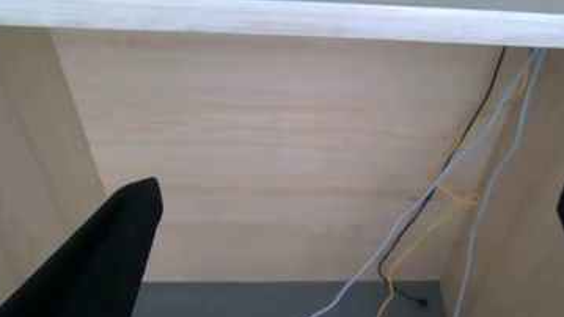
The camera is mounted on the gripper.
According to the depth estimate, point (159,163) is 41 inches from the camera.
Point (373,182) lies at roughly 42 inches from the camera.
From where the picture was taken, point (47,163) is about 33 inches away.
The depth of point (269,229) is 46 inches.
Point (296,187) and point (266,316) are 14 inches apart.
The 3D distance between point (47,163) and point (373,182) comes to 23 inches.
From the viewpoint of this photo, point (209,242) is 47 inches away.
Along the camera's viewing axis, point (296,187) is 42 inches out.
